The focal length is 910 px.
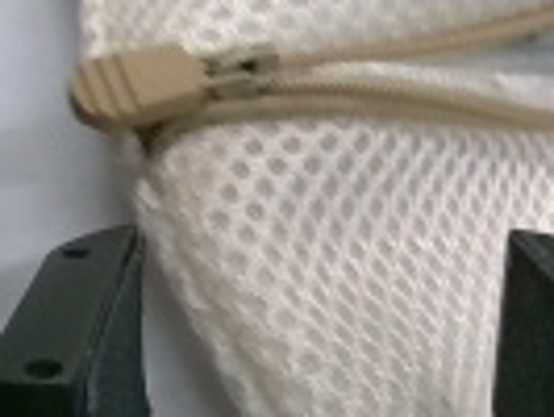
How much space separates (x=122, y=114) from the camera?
9.8cm

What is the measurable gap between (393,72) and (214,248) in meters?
0.041

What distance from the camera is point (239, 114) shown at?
106 mm

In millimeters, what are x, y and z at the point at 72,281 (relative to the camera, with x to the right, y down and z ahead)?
(-20, 7, 88)

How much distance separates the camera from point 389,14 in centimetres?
12.5

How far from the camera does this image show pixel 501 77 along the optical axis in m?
0.147

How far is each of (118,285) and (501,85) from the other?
0.264ft

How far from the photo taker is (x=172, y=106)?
0.101 metres

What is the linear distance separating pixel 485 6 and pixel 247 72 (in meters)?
0.047

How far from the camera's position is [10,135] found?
14.0 centimetres

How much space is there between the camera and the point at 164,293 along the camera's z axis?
0.377 ft

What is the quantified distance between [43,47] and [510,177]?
7.8 cm

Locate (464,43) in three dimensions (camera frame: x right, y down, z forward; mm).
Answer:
(27, -24, 135)

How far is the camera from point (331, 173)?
0.111 meters

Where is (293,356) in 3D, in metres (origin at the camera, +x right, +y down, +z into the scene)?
(0.002, 0.016, 0.098)

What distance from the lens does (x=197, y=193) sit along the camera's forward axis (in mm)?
103

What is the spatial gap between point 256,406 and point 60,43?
82 mm
